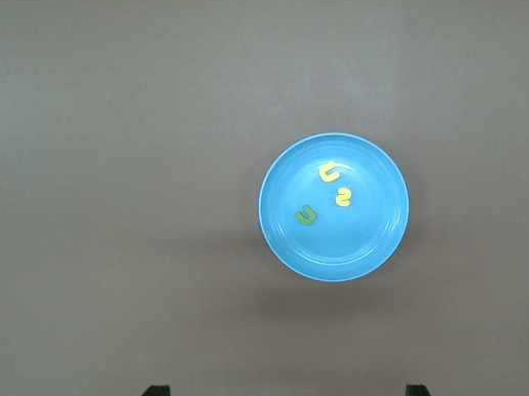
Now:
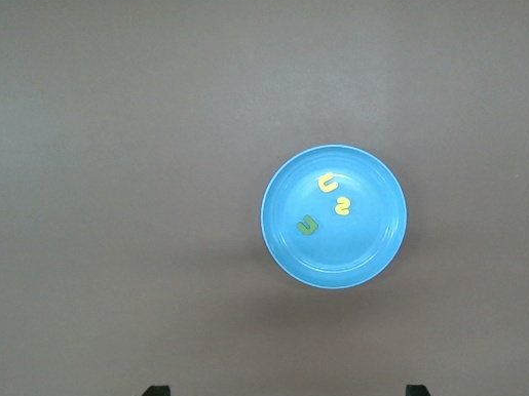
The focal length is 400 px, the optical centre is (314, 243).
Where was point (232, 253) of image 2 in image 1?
[228, 241]
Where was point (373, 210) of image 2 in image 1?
[375, 203]
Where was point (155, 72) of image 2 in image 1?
[154, 49]
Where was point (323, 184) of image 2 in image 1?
[324, 173]
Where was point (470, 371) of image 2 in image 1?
[466, 371]
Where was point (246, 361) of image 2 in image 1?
[238, 352]
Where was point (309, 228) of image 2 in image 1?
[308, 218]
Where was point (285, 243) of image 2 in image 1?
[282, 233]
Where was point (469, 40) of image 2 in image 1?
[482, 30]
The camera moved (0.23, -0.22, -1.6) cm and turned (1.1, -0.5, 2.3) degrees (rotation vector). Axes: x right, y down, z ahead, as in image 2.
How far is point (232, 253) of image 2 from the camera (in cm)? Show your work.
Match in image 1: (228, 241)
Lens distortion: small
Corrected for the turn = (228, 241) rotated by (-1.1, 0.5, -2.3) degrees = (232, 252)
Disparity in y = 252 - 253 = -1 px, too small to triangulate
Depth ≈ 57.4 cm
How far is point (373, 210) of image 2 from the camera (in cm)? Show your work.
Match in image 1: (375, 203)
Lens distortion: small
Corrected for the turn = (375, 203) rotated by (-1.1, 0.5, -2.3) degrees = (377, 208)
Disparity in x = 377 - 373 = 4 px, too small to triangulate
Depth ≈ 55.3 cm
